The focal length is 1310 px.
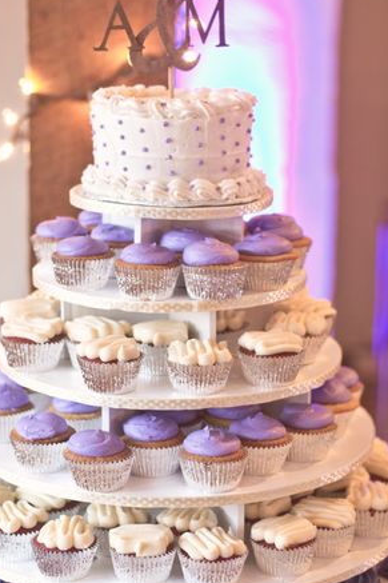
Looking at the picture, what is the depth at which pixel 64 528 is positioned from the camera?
2.64 m

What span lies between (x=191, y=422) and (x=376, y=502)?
0.45 metres

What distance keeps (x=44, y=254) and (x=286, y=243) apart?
0.58 m

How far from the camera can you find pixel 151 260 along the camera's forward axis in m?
2.69

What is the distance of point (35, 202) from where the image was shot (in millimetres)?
3775

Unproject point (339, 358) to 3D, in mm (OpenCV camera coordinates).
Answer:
(336, 154, 3041)

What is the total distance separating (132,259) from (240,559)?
642mm

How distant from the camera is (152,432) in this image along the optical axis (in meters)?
2.70

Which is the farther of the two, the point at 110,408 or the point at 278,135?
the point at 278,135

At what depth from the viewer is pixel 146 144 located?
2.76 meters

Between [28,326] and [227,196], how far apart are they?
0.50 metres

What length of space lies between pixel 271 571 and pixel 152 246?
71cm

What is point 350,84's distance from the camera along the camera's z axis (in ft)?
19.0

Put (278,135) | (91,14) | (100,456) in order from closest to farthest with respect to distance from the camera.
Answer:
(100,456)
(91,14)
(278,135)

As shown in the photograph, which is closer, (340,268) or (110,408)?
(110,408)

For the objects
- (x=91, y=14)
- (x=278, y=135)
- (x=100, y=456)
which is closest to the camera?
(x=100, y=456)

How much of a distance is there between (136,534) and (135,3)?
1.69 metres

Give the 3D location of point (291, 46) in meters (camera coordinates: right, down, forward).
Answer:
(0.41, -1.03, 5.49)

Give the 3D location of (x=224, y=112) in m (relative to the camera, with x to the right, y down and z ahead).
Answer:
(0.06, -0.38, 2.77)

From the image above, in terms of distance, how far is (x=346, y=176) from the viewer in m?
5.91

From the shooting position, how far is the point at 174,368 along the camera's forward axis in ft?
8.69

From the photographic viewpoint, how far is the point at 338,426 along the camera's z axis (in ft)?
9.77

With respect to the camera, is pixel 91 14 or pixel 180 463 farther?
pixel 91 14
